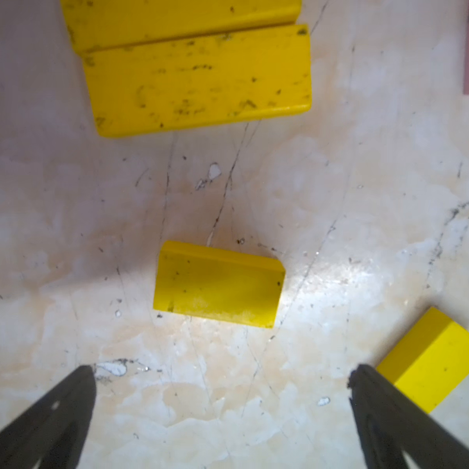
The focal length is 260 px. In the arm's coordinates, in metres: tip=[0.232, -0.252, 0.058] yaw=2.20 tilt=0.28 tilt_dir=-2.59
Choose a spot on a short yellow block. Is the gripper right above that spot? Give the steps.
Short yellow block: pixel (218, 284)
Spot straight below the gripper: (220, 327)
Error right in the image ~ -0.001 m
Error up in the image ~ 0.021 m
Image right, in the arm's axes = (cos(yaw), sin(yaw)) = (cos(2.20), sin(2.20)) = (-0.589, 0.808)
Image up, in the arm's axes = (-sin(yaw), cos(yaw)) = (-0.808, -0.589)
Move = error right * image right + error up * image up = -0.001 * (-0.589, 0.808) + 0.021 * (-0.808, -0.589) = (-0.016, -0.013) m
Goal = tip + move = (0.232, -0.252) + (-0.016, -0.013) = (0.216, -0.265) m
Length of the move = sqrt((-0.016)**2 + (-0.013)**2) = 0.021 m
Lined up (within 0.02 m)? 0.021 >= 0.02, so no
